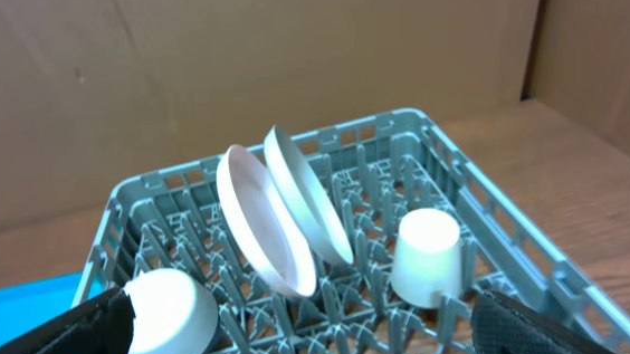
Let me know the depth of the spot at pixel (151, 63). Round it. about 22 inches
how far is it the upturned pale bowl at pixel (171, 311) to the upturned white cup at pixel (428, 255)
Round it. about 10 inches
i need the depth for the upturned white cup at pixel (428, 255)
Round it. about 14 inches
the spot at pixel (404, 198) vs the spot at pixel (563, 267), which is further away the spot at pixel (404, 198)
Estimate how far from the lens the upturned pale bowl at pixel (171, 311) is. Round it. about 14 inches
